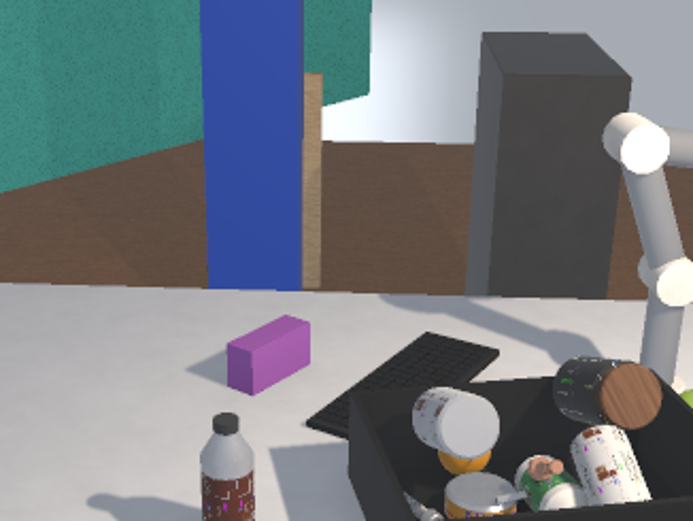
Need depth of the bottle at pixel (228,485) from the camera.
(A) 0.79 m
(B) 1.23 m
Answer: B
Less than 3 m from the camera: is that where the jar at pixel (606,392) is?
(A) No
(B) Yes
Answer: B
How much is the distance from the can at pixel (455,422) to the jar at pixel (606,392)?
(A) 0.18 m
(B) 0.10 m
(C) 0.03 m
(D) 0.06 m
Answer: A
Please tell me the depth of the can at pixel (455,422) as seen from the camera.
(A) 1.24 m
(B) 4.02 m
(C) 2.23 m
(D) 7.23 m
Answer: A
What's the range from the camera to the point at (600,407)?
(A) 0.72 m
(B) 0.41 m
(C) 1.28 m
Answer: C
